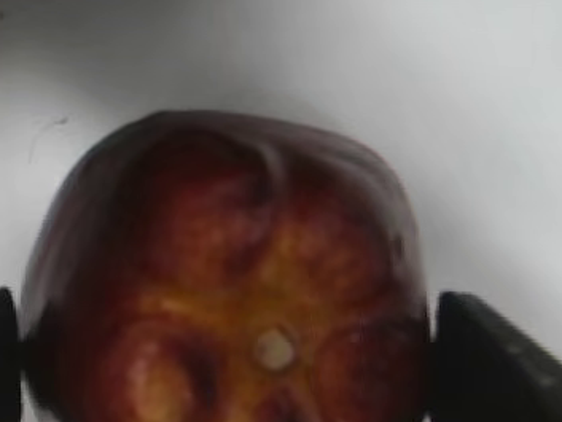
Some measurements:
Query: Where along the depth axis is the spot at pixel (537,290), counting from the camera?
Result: Approximately 20.4 cm.
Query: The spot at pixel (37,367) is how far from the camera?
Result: About 10.8 cm.
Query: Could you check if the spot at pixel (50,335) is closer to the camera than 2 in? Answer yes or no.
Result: No.
